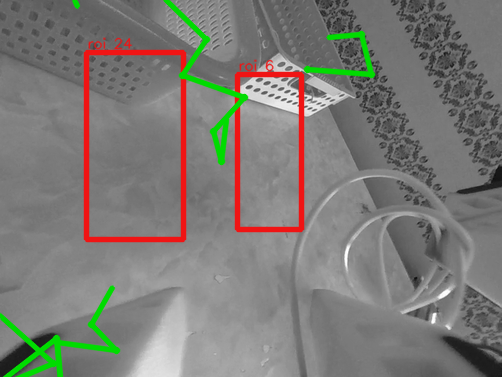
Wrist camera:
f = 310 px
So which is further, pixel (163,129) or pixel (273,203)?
pixel (273,203)

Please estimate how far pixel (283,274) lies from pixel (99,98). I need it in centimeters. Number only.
22.8

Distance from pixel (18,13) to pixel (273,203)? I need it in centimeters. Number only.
26.1

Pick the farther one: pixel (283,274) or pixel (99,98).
pixel (283,274)

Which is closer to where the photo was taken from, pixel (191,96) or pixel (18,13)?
pixel (18,13)

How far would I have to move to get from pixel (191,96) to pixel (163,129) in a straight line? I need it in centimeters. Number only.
6.4

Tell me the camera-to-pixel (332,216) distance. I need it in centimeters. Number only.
43.9

